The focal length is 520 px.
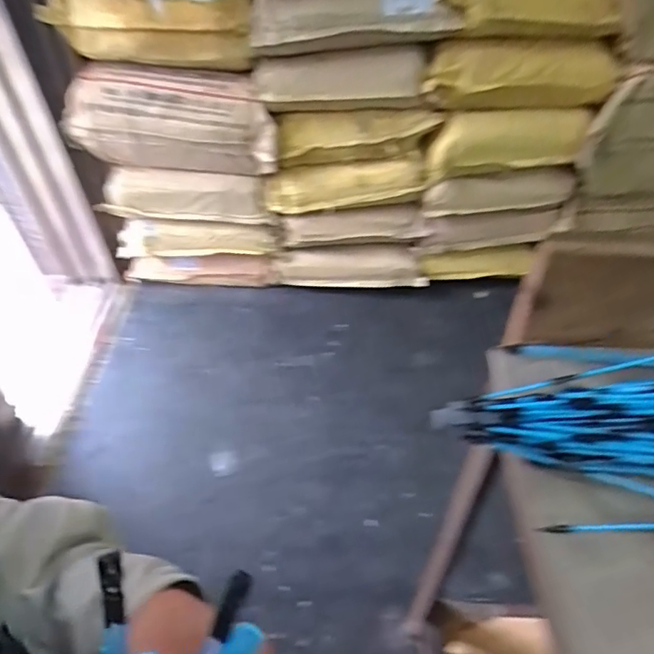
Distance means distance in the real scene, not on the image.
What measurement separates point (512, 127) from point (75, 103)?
3.217 feet

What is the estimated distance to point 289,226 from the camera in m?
1.404

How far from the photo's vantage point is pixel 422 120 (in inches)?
47.03

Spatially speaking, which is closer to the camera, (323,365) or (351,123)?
(351,123)

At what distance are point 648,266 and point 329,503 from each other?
88.2cm

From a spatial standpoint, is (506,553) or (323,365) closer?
(506,553)

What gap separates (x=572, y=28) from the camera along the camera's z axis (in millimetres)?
1031

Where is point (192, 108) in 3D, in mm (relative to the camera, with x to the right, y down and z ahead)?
(-311, -506, 1216)

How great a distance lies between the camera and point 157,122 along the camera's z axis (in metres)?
1.220

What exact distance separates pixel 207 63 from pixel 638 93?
3.080 ft

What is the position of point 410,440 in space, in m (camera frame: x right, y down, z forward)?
(0.197, 0.267, 1.212)

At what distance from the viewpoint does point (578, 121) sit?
1.156 m

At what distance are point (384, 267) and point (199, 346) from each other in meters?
0.552

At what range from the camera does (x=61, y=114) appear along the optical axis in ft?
3.905

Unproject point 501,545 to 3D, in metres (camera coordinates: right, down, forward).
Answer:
(0.335, 0.421, 0.980)

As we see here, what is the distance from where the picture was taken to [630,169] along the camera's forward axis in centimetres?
119.7

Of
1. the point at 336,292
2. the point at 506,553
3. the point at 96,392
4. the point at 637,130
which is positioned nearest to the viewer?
the point at 506,553

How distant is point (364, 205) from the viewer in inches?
52.99

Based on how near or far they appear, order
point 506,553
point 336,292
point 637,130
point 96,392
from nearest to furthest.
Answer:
1. point 506,553
2. point 637,130
3. point 96,392
4. point 336,292

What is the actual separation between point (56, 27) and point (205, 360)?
77.6 cm

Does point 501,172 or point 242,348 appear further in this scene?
point 242,348

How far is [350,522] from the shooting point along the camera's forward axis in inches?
42.04

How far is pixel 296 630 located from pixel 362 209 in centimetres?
96.5
